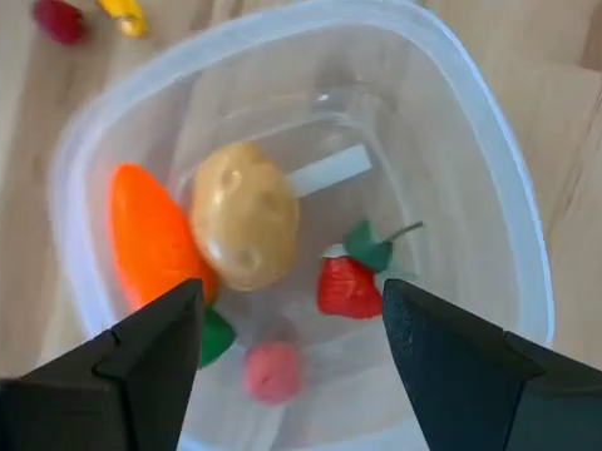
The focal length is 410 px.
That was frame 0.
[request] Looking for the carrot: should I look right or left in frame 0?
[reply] Left.
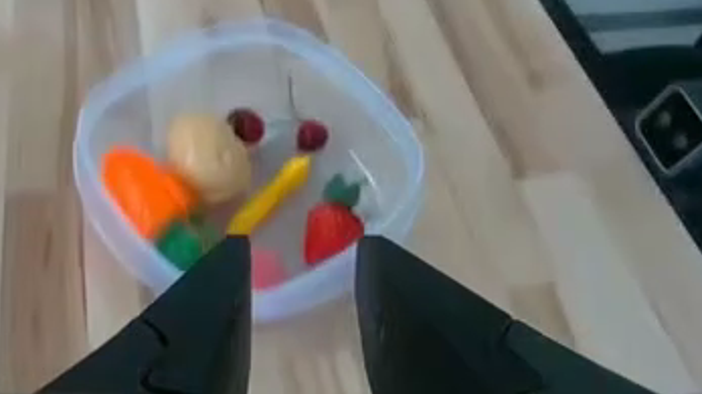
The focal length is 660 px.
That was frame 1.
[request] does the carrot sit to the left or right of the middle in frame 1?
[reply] Left.
